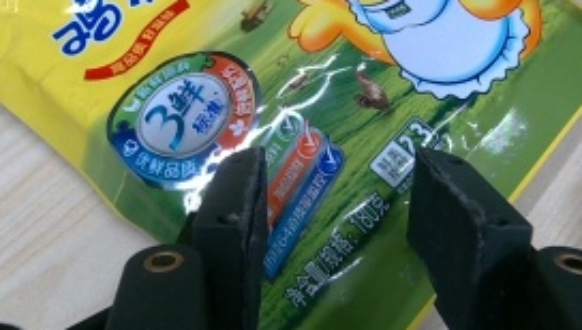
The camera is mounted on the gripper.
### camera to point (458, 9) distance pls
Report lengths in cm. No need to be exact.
approximately 13 centimetres

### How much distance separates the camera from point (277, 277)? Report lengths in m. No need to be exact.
approximately 0.11 metres

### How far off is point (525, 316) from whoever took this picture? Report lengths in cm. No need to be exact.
approximately 7 centimetres

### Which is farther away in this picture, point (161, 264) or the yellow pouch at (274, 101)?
the yellow pouch at (274, 101)

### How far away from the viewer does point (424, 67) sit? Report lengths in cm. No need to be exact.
approximately 12 centimetres

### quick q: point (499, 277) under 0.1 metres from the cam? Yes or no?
yes

